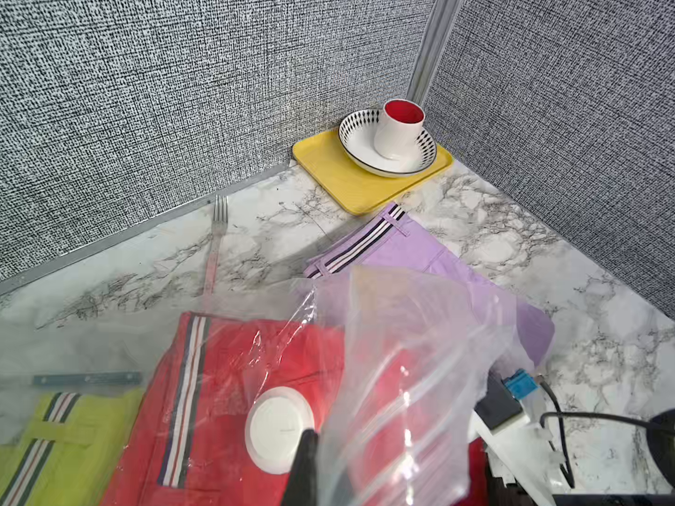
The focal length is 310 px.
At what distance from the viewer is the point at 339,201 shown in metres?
0.568

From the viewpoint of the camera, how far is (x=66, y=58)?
0.331 metres

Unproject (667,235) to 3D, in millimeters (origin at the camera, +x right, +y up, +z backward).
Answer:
(556, 27, -580)

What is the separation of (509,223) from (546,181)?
0.138 m

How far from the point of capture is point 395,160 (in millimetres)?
656

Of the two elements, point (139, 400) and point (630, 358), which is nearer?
point (139, 400)

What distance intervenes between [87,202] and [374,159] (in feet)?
1.641

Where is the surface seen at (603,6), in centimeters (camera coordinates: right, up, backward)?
(40.3, 35.4, -53.0)

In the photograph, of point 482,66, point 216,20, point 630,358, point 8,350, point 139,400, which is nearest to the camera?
point 139,400

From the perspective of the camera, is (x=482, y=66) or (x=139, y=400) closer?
(x=139, y=400)

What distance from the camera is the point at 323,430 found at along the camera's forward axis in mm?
89

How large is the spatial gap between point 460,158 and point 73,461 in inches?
33.38

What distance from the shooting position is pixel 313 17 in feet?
1.690

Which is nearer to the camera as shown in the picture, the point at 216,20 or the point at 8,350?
the point at 8,350

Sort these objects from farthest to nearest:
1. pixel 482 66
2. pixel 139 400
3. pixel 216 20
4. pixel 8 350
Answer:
pixel 482 66, pixel 216 20, pixel 8 350, pixel 139 400

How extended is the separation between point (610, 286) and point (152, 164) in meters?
0.788

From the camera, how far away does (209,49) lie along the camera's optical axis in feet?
1.414

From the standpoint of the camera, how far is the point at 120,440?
0.769 ft

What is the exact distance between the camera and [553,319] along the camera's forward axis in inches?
20.36

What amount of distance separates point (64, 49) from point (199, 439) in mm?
407

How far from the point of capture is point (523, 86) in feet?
2.116

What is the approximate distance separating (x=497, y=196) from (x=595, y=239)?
19.9 centimetres

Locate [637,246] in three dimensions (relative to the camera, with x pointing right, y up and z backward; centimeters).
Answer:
(54.2, 1.1, -61.6)
